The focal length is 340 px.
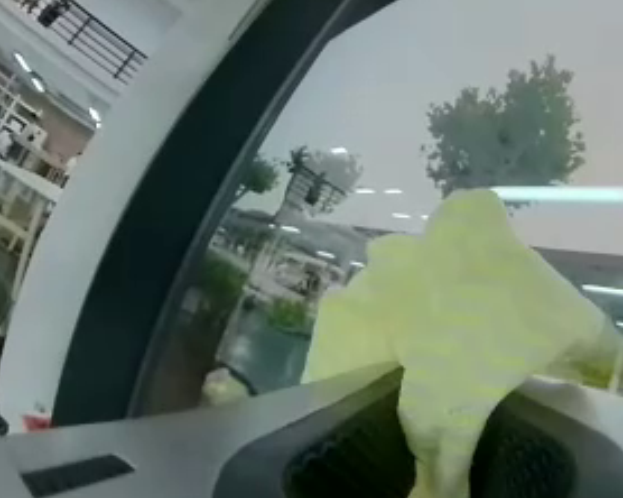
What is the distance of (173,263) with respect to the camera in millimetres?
599

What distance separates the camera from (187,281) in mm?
610

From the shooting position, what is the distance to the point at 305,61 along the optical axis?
64.3 centimetres

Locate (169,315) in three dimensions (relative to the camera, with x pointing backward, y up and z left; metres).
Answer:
(-0.601, -0.111, 0.240)

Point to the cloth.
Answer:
(449, 290)

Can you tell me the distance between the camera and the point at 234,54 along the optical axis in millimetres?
589

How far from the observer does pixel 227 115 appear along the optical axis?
1.979ft

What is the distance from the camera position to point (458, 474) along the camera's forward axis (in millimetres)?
76

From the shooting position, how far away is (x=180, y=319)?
60.9 centimetres

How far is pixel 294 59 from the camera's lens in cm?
63.5

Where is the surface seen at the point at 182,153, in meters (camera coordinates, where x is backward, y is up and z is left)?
(-0.580, 0.151, 0.221)
